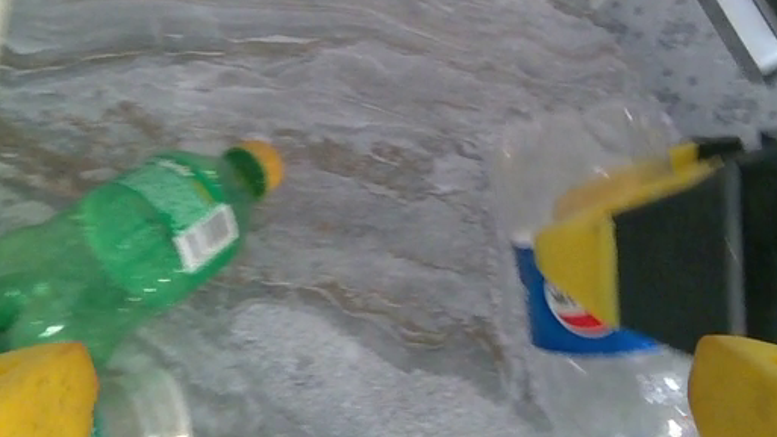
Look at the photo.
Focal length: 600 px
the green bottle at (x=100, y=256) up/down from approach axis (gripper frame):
0.059 m down.
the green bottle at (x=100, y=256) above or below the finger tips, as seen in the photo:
Above.
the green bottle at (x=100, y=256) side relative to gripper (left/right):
Left.
